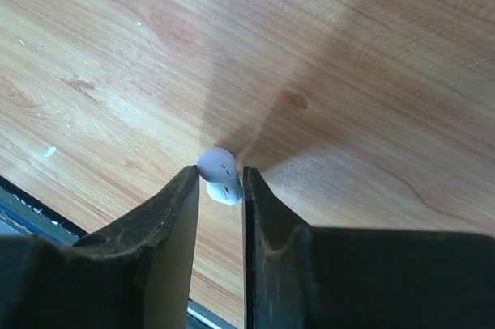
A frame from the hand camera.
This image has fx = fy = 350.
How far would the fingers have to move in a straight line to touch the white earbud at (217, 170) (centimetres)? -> 0.2 cm
